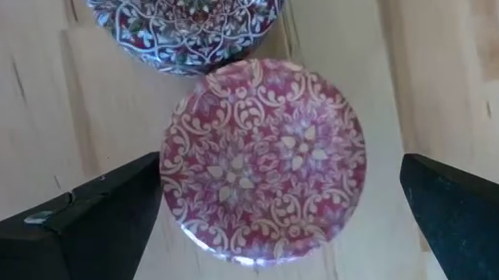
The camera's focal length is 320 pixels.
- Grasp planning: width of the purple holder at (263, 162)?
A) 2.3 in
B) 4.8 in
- A) 2.3 in
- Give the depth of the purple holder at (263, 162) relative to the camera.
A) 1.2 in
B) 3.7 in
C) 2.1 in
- B) 3.7 in
